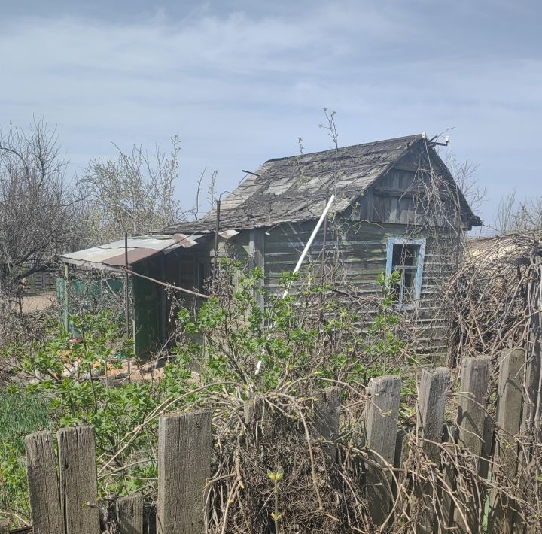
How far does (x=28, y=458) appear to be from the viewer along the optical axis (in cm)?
148

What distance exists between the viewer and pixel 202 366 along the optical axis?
10.3 ft

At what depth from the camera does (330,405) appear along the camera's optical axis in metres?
1.95

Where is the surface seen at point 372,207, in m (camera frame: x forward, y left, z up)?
(9.53, -1.88, 1.10)

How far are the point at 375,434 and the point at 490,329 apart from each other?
3.78 feet

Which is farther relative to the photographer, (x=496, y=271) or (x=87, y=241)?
(x=87, y=241)

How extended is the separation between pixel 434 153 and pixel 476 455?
28.9 feet

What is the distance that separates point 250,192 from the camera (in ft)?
38.5

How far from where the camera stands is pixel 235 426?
189cm

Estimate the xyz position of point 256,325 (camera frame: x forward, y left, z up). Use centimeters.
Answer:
(282, 8, -32)

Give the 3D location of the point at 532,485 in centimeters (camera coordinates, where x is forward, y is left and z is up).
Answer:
(251, -128, -107)

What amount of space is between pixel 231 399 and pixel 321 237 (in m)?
7.47

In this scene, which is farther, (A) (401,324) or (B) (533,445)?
(A) (401,324)

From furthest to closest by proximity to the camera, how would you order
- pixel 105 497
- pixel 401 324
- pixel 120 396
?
pixel 401 324
pixel 120 396
pixel 105 497

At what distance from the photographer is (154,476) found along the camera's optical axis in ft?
6.71

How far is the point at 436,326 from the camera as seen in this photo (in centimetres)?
349

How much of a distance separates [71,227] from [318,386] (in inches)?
589

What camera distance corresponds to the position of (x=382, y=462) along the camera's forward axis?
6.86 ft

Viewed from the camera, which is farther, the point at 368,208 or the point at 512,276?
the point at 368,208

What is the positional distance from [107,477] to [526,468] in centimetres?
197

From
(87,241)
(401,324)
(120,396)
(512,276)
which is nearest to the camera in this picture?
(120,396)

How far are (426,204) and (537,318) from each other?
8.07 metres

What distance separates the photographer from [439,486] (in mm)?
2133
